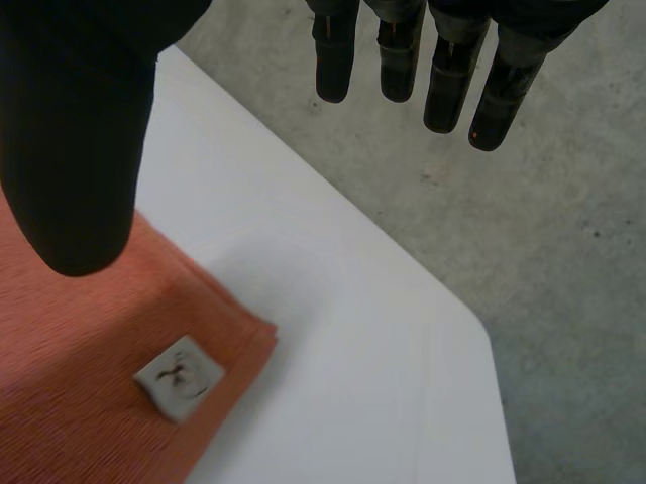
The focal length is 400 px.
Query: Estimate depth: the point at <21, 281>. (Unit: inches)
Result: Approximately 8 inches.
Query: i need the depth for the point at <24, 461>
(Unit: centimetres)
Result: It's roughly 16 centimetres from the lens.
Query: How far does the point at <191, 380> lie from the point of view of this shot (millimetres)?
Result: The camera is 233 millimetres from the point at <191, 380>.
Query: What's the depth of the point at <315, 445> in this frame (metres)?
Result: Maybe 0.26 metres.
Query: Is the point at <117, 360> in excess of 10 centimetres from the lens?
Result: yep
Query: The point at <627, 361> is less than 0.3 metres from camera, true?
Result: nope
